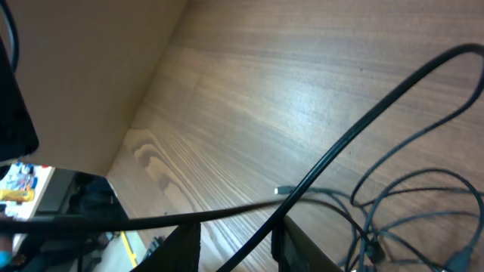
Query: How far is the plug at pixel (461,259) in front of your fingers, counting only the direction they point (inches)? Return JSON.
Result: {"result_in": 4.6}
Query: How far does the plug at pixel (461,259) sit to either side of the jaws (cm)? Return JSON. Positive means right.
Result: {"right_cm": 24.2}
